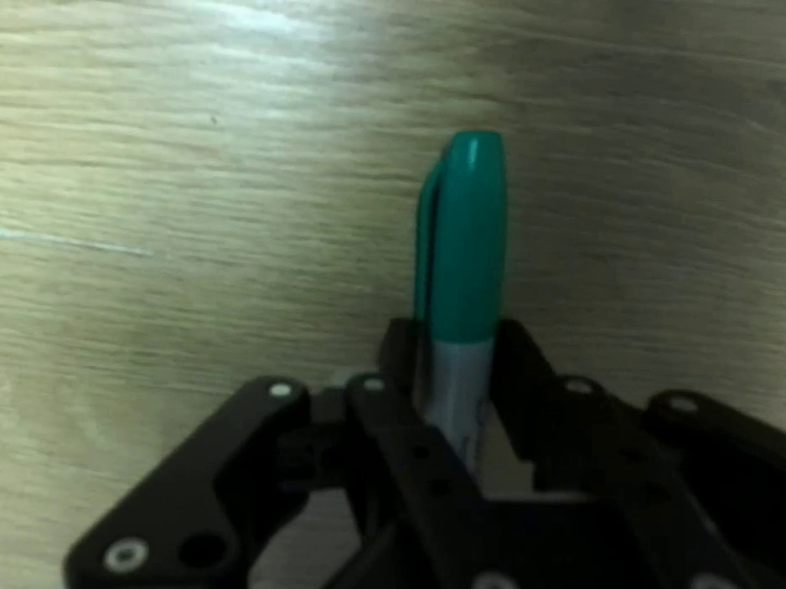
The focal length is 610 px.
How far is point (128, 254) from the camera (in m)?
0.166
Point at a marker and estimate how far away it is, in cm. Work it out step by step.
Location: (462, 193)
Opposite edges: (415, 299), (500, 302)
Size in the image = sqrt((500 - 415)^2 + (302 - 299)^2) = 85 px
True size ≈ 2.2 cm
Depth = focal length * true size / size in the image = 610 * 2.2 / 85 = 15.8 cm
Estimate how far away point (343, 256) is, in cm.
17.0
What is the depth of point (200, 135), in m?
0.159
